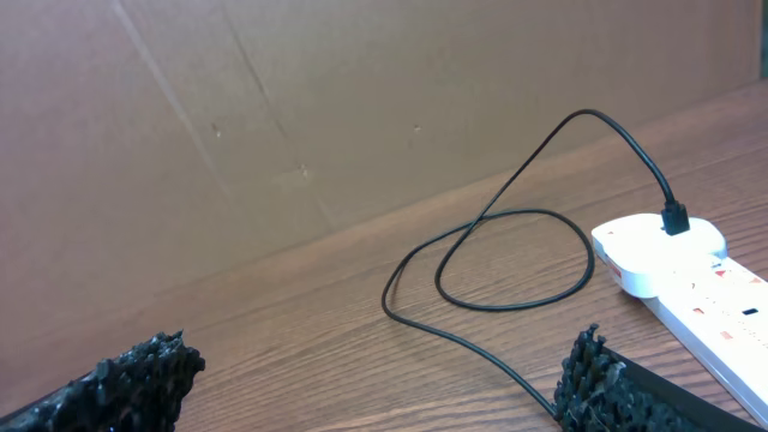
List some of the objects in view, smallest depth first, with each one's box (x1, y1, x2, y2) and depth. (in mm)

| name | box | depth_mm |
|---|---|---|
| white power strip | [592, 214, 768, 427] | 247 |
| white plug adapter | [592, 214, 727, 299] | 277 |

